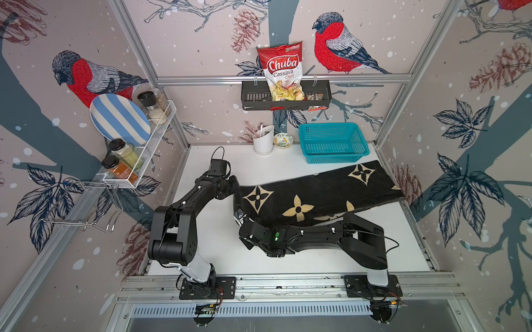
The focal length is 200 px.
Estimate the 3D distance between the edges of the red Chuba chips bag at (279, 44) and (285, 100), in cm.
21.8
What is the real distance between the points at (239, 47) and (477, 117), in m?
0.915
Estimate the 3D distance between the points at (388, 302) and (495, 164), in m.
0.577
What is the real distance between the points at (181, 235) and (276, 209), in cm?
52.8
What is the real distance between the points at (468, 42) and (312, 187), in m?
0.793
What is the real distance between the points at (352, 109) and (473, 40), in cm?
52.4
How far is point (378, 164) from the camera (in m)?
1.112
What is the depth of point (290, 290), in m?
0.748
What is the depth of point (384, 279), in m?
0.593
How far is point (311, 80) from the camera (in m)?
0.940
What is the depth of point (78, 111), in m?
0.615
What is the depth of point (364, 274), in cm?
76.9
